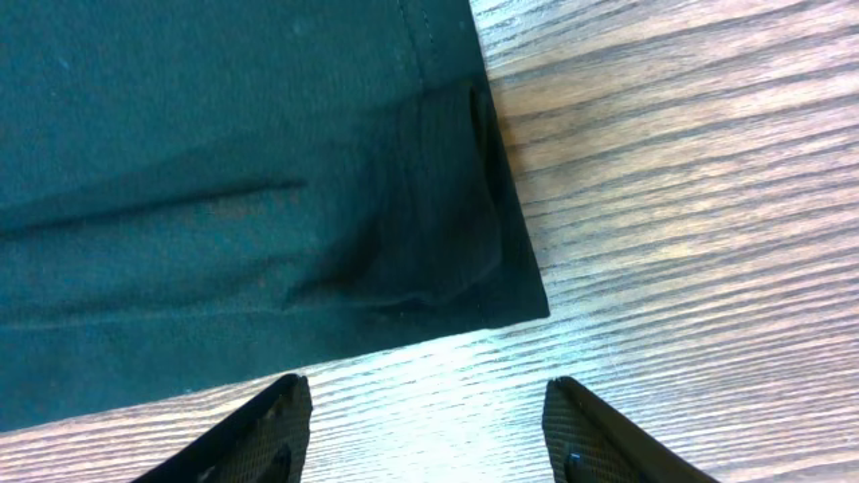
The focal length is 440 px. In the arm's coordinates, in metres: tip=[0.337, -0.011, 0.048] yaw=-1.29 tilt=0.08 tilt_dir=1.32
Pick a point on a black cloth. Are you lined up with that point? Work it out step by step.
Black cloth: at (263, 226)
Where the gripper would land: (437, 284)
Offset right in the picture ≈ -0.057 m
Offset up in the picture ≈ 0.018 m
Picture right, in the arm's axes = (cos(yaw), sin(yaw)) = (cos(-1.29), sin(-1.29)) = (0.277, -0.961)
Picture up, in the arm's axes = (-sin(yaw), cos(yaw)) = (0.961, 0.277)
Move = offset right × picture right + offset up × picture up = -0.057 × (0.277, -0.961) + 0.018 × (0.961, 0.277) = (0.002, 0.060) m
Target = tip + move = (0.337, -0.011) + (0.002, 0.060) = (0.339, 0.049) m
Length of the move = √(0.002² + 0.060²) = 0.060 m
Lined up (within 0.02 m)? 0.060 ≥ 0.02, so no
